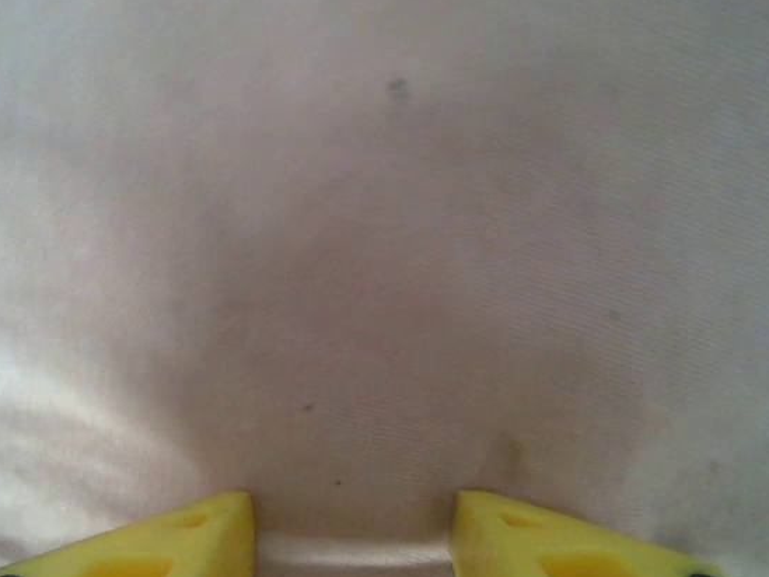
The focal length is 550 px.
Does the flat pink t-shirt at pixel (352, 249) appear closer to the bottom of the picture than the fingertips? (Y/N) N.
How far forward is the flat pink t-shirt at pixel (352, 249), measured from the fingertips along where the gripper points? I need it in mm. 11
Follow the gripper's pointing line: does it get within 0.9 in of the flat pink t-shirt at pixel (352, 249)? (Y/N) N.
